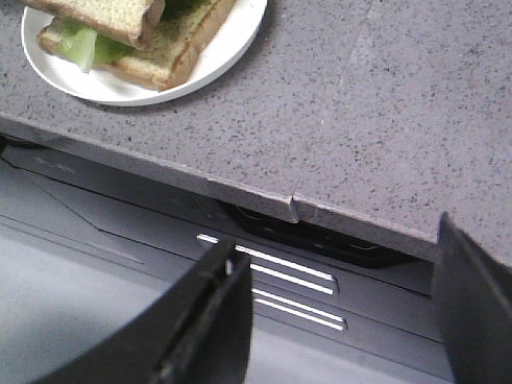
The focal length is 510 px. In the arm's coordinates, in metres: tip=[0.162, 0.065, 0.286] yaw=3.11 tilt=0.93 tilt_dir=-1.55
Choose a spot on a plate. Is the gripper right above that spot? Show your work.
Plate: at (233, 24)
Spot straight below the gripper: (370, 378)
Offset right in the picture ~ -0.090 m
Offset up in the picture ~ 0.240 m
Picture right, in the arm's axes = (cos(yaw), sin(yaw)) = (cos(3.11), sin(3.11)) = (-1.000, 0.032)
Picture up, in the arm's axes = (-sin(yaw), cos(yaw)) = (-0.032, -1.000)
Move = offset right * picture right + offset up * picture up = -0.090 * (-1.000, 0.032) + 0.240 * (-0.032, -1.000) = (0.082, -0.243) m
Goal = tip + move = (0.162, 0.065) + (0.082, -0.243) = (0.244, -0.178) m
Distance to move = sqrt(0.082**2 + (-0.243)**2) = 0.256 m
Lined up (within 0.02 m)? 0.256 >= 0.02, so no
